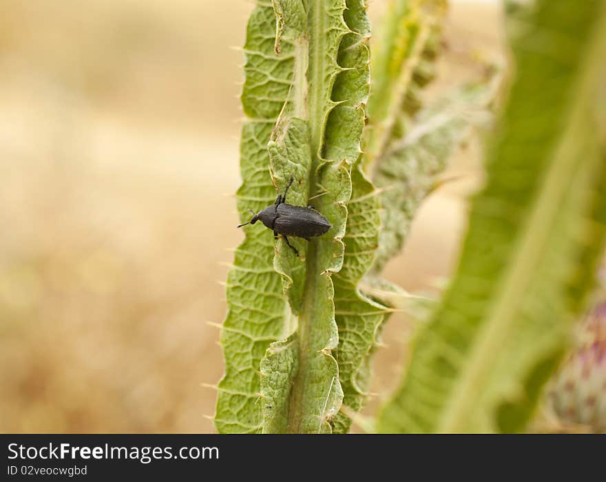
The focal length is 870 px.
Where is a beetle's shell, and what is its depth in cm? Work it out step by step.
Position in the image: (299, 222)
Opposite edges: (275, 217), (330, 226)
Size in the image = √((330 - 275)² + (226 - 217)²) = 56 px
Actual size ≈ 1.0 cm
Depth = focal length · actual size / size in the image = 870 · 1.0 / 56 = 15.5 cm
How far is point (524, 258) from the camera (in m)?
0.124
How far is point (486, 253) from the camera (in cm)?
12.7
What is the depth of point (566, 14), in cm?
11.3
